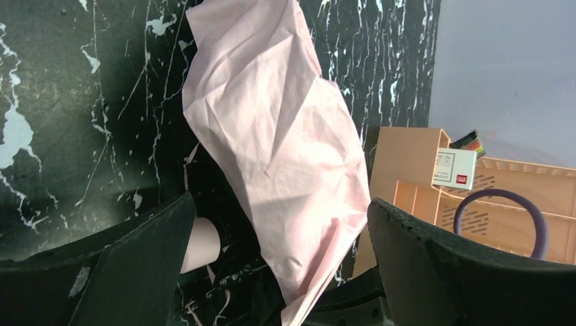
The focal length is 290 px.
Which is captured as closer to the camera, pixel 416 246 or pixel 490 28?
pixel 416 246

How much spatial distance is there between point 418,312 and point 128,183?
0.546 feet

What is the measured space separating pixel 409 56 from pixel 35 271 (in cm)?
59.2

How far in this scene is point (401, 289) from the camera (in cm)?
10.7

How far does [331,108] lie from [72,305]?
6.19 inches

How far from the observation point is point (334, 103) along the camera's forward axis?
0.610 feet

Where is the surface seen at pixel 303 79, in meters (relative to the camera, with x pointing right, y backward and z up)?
(0.011, -0.159, 0.047)

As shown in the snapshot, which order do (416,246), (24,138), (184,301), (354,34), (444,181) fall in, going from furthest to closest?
(444,181) → (354,34) → (184,301) → (24,138) → (416,246)

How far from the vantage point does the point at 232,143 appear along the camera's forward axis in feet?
0.485

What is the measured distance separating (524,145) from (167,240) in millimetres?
718

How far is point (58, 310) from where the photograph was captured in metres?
0.062

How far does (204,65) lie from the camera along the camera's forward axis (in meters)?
0.150

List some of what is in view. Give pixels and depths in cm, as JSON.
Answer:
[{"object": "pale pink stub", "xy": [202, 245], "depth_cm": 18.3}]

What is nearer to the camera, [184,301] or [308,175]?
[308,175]

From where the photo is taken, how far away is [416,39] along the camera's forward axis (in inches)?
21.45

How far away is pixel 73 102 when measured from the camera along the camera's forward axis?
15.2 centimetres

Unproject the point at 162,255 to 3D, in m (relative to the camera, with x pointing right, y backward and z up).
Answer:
(-0.046, -0.113, -0.035)

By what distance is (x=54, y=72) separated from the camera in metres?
0.145
